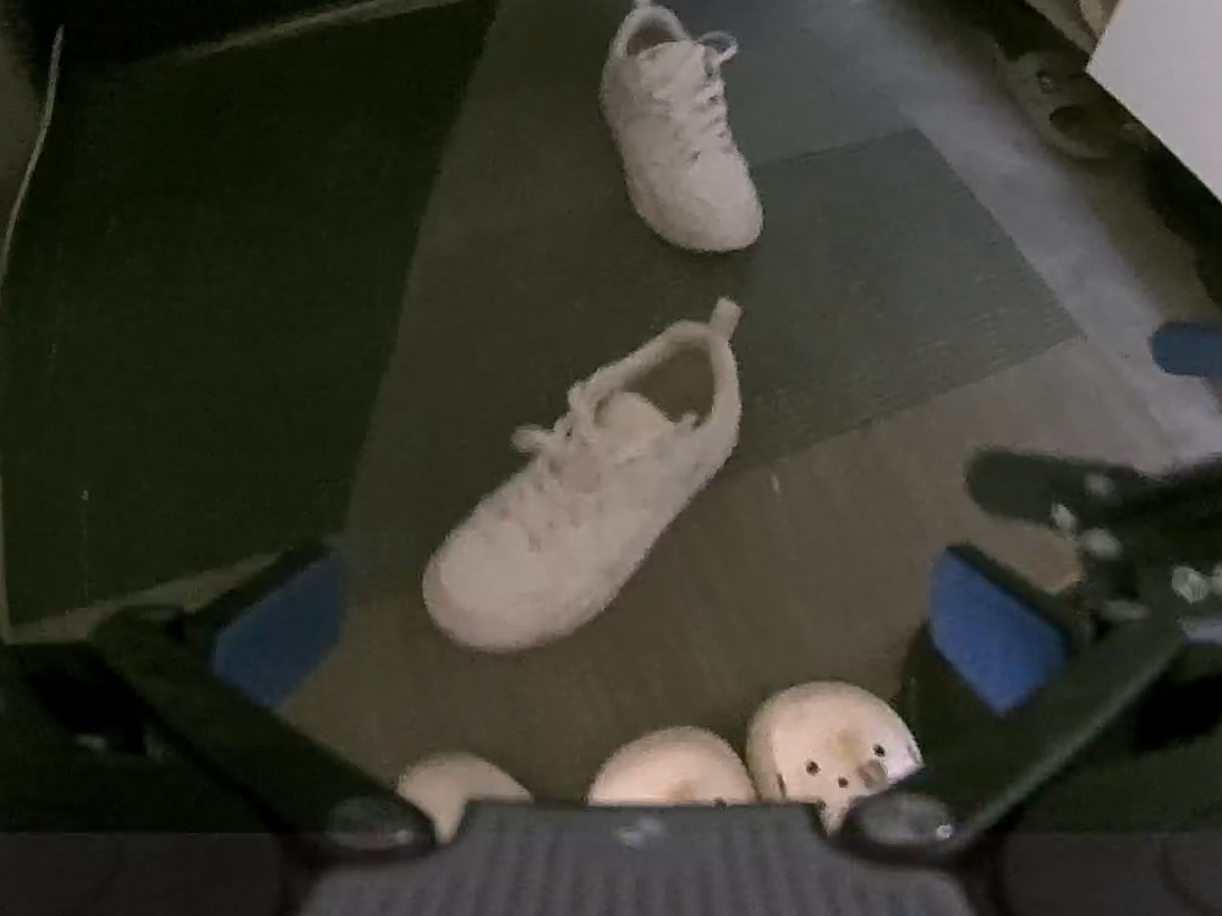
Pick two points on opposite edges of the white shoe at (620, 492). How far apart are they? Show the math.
Physical span ≈ 11.0 cm
Opposite edges: (543, 430), (665, 529)
Span in pixels = √((665 - 543)² + (529 - 430)²) = 157 px
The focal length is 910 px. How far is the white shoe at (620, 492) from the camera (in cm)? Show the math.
Depth = focal length · physical span / span in pixels = 910 · 11.0 / 157 = 63.8 cm
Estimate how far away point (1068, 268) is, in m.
0.873
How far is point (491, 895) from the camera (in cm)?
5.5
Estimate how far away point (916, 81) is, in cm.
102.9
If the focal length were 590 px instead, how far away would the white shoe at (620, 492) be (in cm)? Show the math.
Depth = focal length · physical span / span in pixels = 590 · 11.0 / 157 = 41.3 cm
